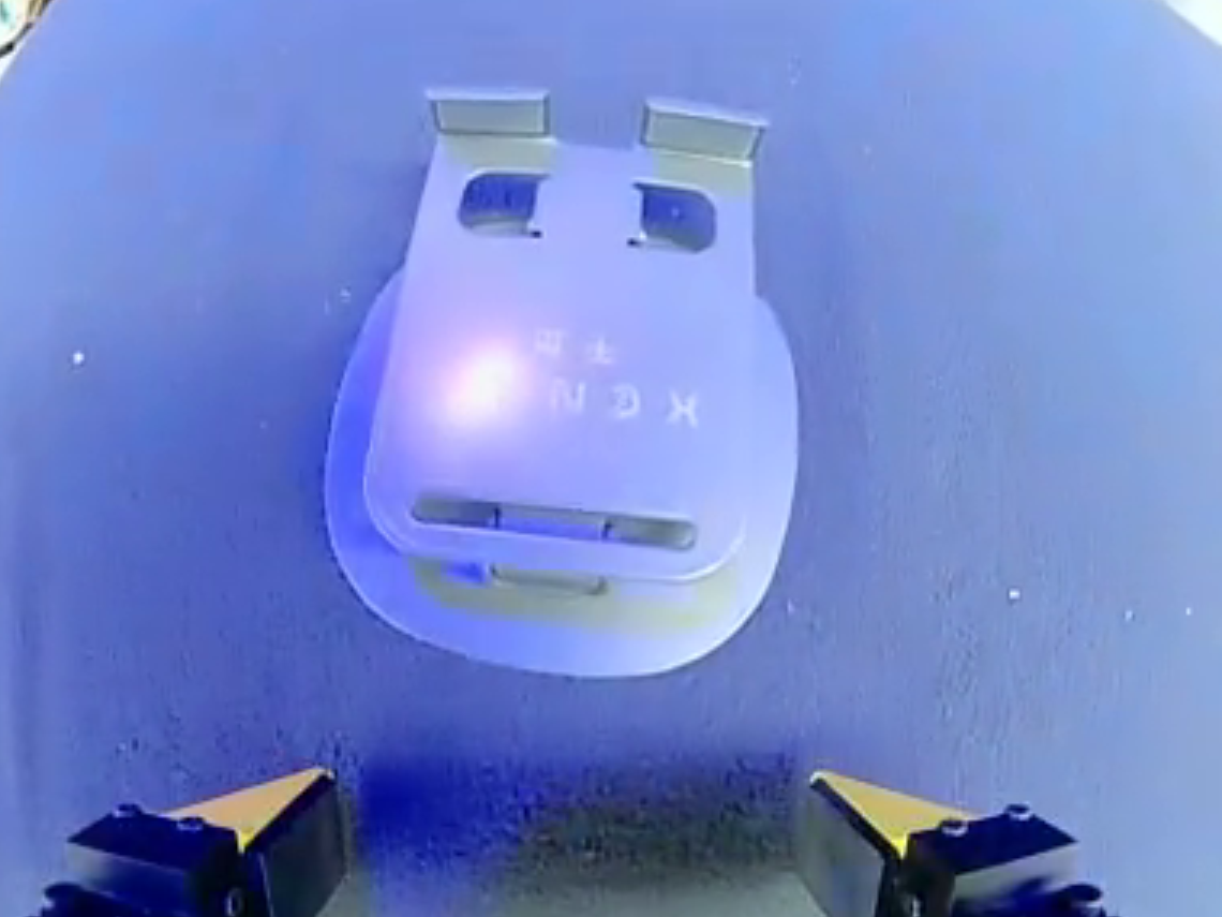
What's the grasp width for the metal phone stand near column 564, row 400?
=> 3 inches or so.
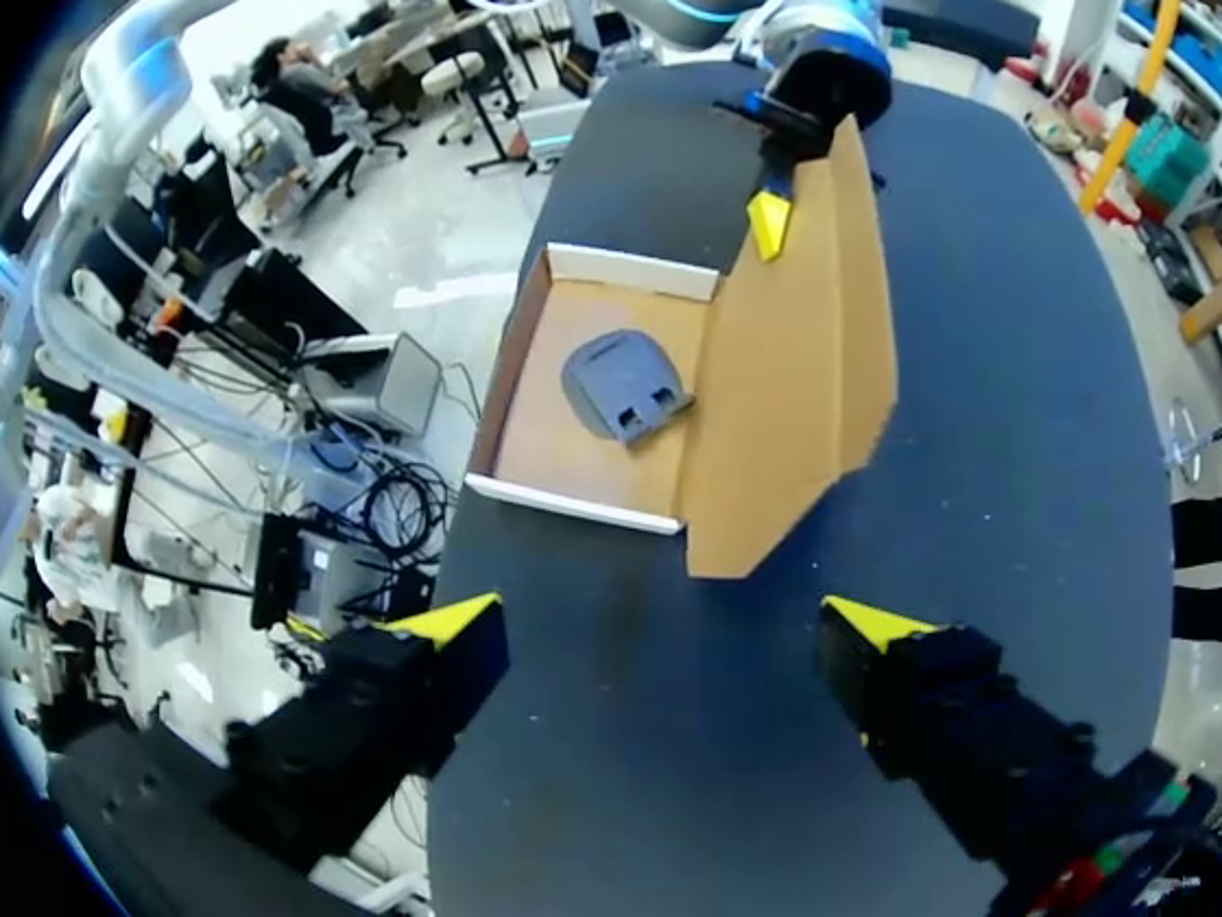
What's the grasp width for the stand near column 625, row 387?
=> 3 inches or so.
